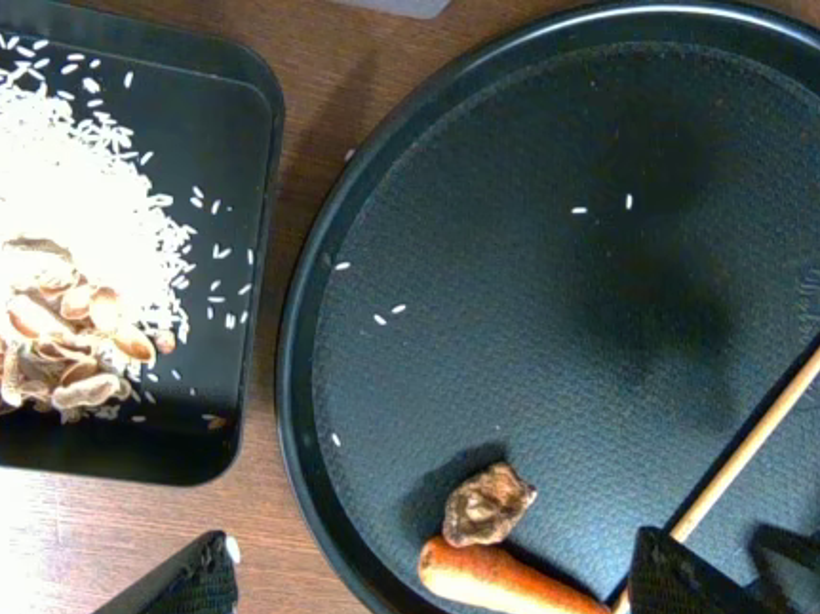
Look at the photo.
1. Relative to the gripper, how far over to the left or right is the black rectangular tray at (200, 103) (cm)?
left by 10.4
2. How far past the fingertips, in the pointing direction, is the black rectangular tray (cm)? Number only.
21.9
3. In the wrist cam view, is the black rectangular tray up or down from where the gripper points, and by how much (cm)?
up by 4.8
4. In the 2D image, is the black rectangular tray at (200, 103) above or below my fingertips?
above
